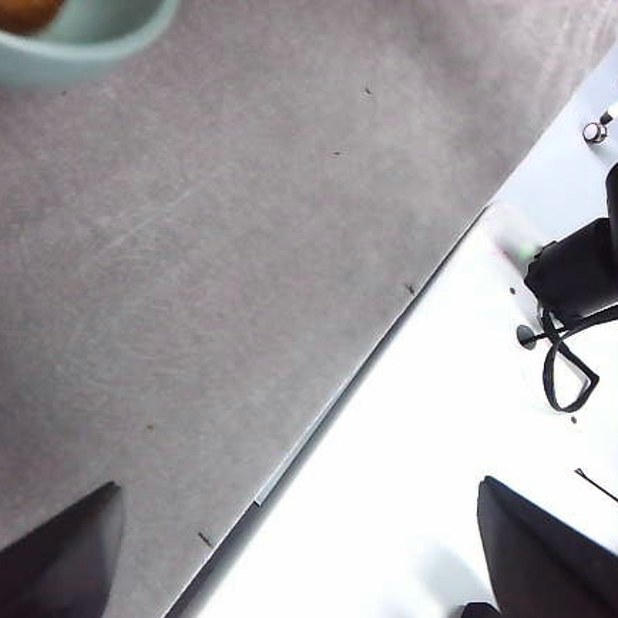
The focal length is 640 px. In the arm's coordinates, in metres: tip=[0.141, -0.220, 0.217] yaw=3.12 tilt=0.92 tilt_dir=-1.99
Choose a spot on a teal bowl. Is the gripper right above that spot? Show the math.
Teal bowl: pixel (30, 60)
Spot straight below the gripper: (99, 594)
Gap right in the image ≈ -0.069 m
Gap up in the image ≈ 0.162 m
Image right, in the arm's axes = (cos(yaw), sin(yaw)) = (cos(3.12), sin(3.12)) = (-1.000, 0.022)
Image up, in the arm's axes = (-sin(yaw), cos(yaw)) = (-0.022, -1.000)
Move = gap right * image right + gap up * image up = -0.069 * (-1.000, 0.022) + 0.162 * (-0.022, -1.000) = (0.065, -0.164) m
Goal = tip + move = (0.141, -0.220) + (0.065, -0.164) = (0.206, -0.384) m
Length of the move = sqrt(0.065^2 + (-0.164)^2) = 0.176 m
Lined up (within 0.02 m)? 0.176 >= 0.02, so no
